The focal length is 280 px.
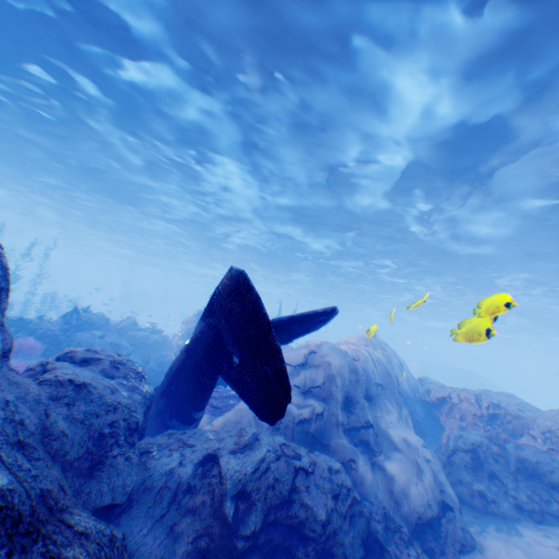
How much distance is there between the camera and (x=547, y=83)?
838 cm

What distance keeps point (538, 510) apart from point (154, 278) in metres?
66.0

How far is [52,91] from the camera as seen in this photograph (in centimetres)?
1315

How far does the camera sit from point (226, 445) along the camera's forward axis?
17.7 ft

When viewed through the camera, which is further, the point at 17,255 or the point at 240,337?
the point at 17,255

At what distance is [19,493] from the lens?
1.99m

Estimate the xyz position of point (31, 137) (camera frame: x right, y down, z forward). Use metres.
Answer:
(-15.43, -8.85, 17.42)

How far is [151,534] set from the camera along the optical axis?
13.6 ft

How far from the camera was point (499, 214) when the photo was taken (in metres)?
14.8

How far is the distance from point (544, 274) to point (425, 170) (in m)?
15.3

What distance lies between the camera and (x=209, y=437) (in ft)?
18.7

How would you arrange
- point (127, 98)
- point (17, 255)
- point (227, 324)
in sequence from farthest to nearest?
point (17, 255) → point (127, 98) → point (227, 324)

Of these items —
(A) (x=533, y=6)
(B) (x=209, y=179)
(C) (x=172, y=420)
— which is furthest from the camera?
(B) (x=209, y=179)

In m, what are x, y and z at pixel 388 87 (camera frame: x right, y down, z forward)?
(3.71, -6.55, 9.55)

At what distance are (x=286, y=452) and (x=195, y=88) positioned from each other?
13000 millimetres

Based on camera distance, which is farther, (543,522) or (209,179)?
(209,179)

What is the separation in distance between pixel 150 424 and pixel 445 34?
1318 cm

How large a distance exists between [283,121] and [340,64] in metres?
3.36

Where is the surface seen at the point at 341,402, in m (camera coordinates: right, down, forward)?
(1.83, 3.64, 8.30)

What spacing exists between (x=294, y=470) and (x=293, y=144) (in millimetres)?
12681

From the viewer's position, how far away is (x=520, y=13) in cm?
701

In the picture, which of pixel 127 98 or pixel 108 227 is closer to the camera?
pixel 127 98

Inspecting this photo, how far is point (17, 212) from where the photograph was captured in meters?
34.9
